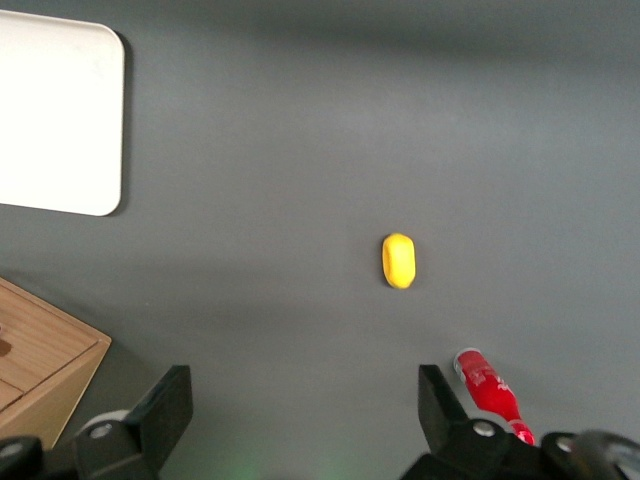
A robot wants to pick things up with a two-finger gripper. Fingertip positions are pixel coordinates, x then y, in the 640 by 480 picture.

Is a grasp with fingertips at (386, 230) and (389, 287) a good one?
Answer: Yes

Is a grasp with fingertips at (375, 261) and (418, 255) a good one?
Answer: Yes

